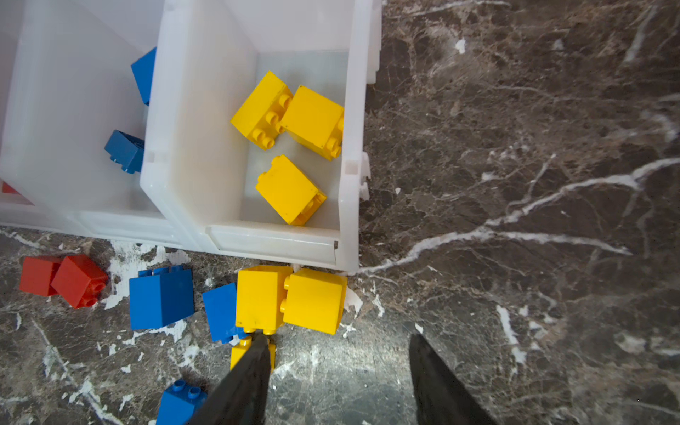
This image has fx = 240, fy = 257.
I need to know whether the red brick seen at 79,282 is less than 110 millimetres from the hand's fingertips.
No
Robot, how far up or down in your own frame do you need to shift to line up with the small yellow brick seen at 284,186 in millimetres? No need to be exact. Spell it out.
Twenty-five millimetres up
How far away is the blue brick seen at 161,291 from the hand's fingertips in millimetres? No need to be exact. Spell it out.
One hundred sixty-eight millimetres
